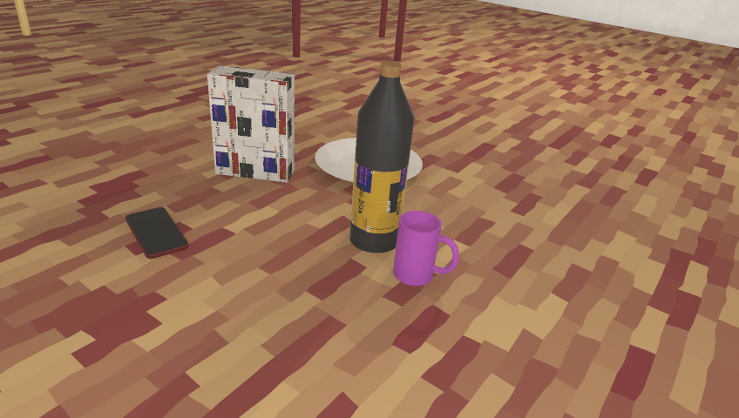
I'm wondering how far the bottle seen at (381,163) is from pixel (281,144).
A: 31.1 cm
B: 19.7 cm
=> A
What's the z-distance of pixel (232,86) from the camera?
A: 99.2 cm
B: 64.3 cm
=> A
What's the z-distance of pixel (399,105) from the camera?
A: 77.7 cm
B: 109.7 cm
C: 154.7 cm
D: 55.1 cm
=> A
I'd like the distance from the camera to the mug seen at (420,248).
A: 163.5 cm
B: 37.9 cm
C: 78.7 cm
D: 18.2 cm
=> C
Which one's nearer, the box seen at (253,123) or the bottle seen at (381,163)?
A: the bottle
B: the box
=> A
